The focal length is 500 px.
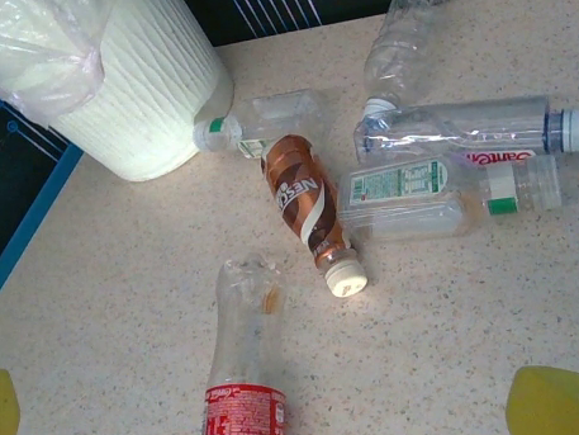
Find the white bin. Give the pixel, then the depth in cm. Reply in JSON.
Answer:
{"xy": [143, 89], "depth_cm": 54.8}

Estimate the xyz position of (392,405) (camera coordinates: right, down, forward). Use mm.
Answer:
(74, 136, 368)

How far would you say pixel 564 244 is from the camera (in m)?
0.38

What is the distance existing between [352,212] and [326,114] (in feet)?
0.65

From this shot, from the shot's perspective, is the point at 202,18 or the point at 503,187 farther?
the point at 202,18

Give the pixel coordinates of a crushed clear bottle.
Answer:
(403, 32)

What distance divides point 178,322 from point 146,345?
0.139ft

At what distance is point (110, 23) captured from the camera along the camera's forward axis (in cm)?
48.8

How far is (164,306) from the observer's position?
0.52 m

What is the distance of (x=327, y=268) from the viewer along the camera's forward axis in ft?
1.38

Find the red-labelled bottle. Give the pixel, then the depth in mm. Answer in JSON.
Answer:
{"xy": [246, 393], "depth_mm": 360}

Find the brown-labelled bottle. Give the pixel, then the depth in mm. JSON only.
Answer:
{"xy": [308, 203], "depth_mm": 440}

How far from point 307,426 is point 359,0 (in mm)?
508

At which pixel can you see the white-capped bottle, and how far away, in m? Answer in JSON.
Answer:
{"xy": [468, 128], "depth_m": 0.406}

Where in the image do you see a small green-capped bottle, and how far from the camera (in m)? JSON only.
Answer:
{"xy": [257, 122], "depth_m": 0.537}

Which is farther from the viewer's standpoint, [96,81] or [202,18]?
[202,18]

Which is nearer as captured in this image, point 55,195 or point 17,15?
point 17,15

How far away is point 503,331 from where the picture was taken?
14.24 inches

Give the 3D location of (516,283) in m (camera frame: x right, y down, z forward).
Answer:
(0.166, 0.048, 0.376)

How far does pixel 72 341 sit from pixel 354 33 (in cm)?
50.5

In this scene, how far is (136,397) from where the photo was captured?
0.47 m

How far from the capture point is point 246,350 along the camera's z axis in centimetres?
42.9

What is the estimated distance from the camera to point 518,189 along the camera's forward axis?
1.218ft
